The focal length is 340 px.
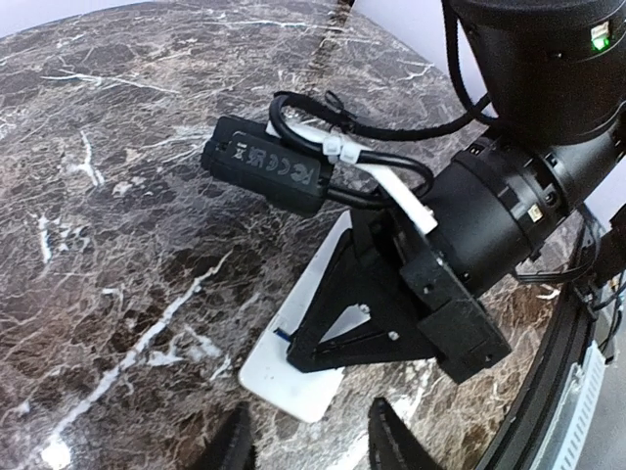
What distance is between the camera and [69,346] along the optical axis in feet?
0.52

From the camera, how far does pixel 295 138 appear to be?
0.12 meters

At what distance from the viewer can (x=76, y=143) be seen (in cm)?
23.3

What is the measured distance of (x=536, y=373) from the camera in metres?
0.25

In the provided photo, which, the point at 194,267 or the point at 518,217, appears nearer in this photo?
the point at 518,217

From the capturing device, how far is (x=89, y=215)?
20.6 centimetres

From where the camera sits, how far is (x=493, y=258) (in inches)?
4.73

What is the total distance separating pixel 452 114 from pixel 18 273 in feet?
1.85

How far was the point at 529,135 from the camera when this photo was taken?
0.10 meters

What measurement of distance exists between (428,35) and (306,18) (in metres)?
0.29

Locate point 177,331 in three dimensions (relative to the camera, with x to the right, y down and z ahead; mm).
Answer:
(-77, 58, 188)

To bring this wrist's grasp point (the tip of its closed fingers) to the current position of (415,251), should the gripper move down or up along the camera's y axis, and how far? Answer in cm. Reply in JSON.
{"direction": "up", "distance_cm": 4.9}

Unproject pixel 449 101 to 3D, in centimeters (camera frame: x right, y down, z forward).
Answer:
(24.1, -22.4, 49.3)

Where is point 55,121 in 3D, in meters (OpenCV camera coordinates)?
(-0.229, -0.105, 0.237)

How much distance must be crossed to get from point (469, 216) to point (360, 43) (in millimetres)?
511

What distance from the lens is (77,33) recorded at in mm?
316

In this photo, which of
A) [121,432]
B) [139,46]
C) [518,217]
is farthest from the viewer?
[139,46]

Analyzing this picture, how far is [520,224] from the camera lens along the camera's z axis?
114 mm

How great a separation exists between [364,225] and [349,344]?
65 millimetres

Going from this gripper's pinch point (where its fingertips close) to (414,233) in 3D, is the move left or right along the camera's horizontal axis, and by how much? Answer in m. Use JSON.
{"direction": "right", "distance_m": 0.036}

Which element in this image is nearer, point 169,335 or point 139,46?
point 169,335

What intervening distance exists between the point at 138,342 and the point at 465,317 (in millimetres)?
174

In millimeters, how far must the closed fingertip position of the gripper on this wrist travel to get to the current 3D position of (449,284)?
59

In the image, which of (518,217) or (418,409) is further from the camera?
(418,409)

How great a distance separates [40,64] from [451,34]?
0.42 m

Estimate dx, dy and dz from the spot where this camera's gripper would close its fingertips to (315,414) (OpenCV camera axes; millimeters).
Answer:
(4, 47, 80)

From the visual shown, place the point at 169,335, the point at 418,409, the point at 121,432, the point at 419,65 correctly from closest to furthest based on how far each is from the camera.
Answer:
the point at 121,432, the point at 169,335, the point at 418,409, the point at 419,65
